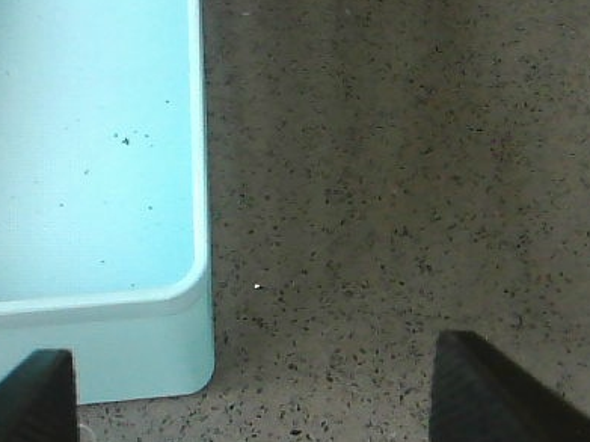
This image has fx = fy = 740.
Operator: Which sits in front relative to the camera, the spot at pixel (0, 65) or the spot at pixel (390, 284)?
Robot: The spot at pixel (390, 284) is nearer the lens.
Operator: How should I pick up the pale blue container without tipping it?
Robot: Grip opposite sides, keep it level.
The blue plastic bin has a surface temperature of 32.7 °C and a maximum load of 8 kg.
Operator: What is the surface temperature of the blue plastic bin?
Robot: The surface temperature of the blue plastic bin is 32.7 °C.
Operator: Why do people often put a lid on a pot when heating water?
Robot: A lid traps heat and steam, so the water boils sooner and uses less energy.
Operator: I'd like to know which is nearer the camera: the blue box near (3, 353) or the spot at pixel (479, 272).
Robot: The blue box near (3, 353), I think.
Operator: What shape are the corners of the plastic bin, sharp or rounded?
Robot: The visible corner of the bin is rounded.
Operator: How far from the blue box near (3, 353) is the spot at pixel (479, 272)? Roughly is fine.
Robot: I'd say 21cm.
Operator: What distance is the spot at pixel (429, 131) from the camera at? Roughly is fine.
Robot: I'd say 40cm.
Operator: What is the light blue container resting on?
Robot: The light blue container is resting on a dark speckled surface.
